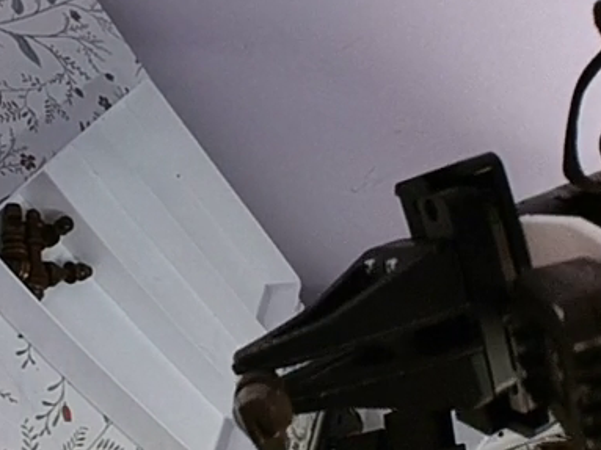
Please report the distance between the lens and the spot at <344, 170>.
Around 613 millimeters
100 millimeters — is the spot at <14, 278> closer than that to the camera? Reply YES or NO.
NO
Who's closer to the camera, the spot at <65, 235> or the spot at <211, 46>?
The spot at <65, 235>
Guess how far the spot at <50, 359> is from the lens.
Around 293 millimeters
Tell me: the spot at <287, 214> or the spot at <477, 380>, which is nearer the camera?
The spot at <477, 380>
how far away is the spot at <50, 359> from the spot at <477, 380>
Around 248 millimeters
